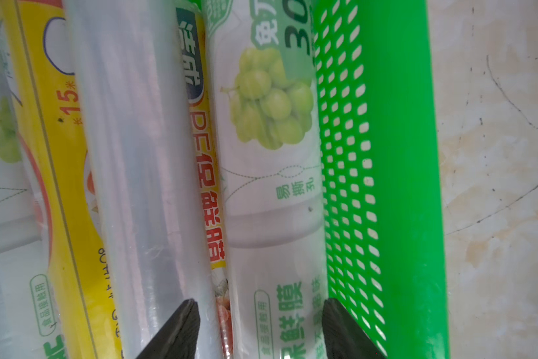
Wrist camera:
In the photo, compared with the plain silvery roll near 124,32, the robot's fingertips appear lower.
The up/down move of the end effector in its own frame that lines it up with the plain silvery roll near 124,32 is 10 cm up.
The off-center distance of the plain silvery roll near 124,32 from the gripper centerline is 5 cm to the left.
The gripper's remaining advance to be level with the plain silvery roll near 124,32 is 3 cm.
